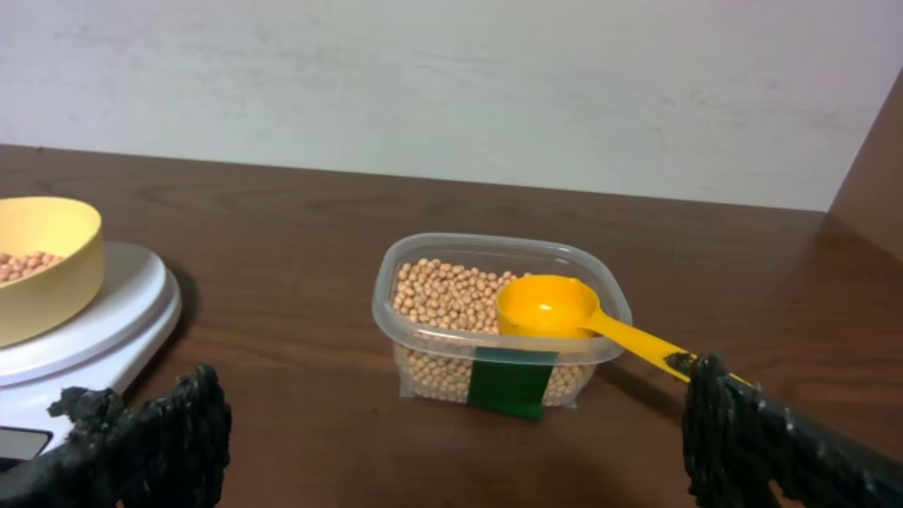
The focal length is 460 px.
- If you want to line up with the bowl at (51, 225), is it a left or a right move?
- Left.
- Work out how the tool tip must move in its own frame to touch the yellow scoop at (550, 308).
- Right: 70 millimeters; down: 96 millimeters; forward: 201 millimeters.
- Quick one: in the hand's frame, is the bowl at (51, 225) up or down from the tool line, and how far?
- Down: 43 millimeters.
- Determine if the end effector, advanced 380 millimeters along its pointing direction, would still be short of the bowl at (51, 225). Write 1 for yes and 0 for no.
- 0
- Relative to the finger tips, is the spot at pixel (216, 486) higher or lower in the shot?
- Lower.
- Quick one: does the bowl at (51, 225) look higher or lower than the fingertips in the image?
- Higher.
